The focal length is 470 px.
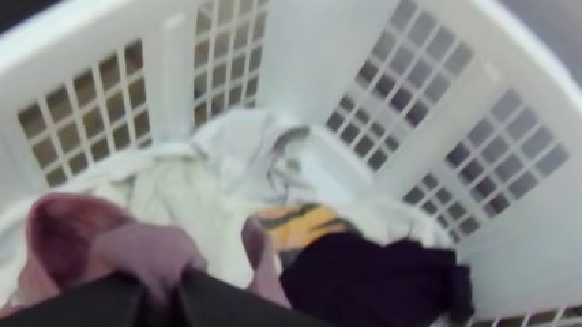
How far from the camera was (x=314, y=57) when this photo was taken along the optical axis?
467 millimetres

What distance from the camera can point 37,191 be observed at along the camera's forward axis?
315 millimetres

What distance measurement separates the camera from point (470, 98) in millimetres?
398

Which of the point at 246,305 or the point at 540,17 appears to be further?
the point at 540,17

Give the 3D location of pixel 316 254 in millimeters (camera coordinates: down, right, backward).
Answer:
(79, 25, -411)

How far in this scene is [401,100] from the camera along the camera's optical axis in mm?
452

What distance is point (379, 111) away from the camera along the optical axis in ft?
1.560

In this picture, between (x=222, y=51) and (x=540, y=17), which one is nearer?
(x=222, y=51)

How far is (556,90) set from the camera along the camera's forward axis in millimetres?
336

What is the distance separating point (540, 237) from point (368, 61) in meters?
0.234

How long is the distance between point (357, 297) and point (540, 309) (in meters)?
0.183

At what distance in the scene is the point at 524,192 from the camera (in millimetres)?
399

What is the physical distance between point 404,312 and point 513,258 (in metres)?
0.133

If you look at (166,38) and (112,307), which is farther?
(166,38)

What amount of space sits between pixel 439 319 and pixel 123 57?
0.354 m

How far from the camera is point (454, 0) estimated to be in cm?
35.7

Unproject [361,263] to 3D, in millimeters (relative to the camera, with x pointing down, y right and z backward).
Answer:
(85, 64, -399)

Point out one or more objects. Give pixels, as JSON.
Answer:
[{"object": "dusty-pink cloth", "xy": [79, 241]}]
